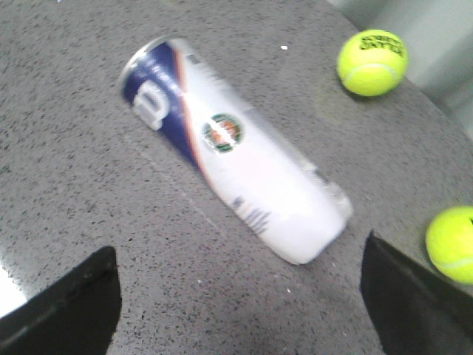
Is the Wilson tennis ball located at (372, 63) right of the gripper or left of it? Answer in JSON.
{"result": "right"}

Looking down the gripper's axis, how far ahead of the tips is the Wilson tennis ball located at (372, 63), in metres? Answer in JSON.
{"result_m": 0.279}

